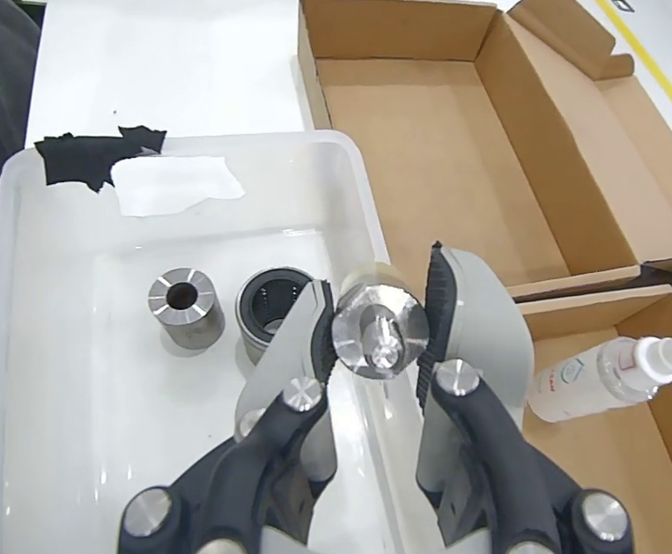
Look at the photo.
| the small white spray bottle at x=612, y=372 distance from lens | 22.0 cm |
| dist the silver bushing at x=184, y=306 to the small white spray bottle at x=612, y=372 | 26.7 cm |
| real distance the surface at x=490, y=55 to the surface at x=144, y=263 | 40.7 cm |
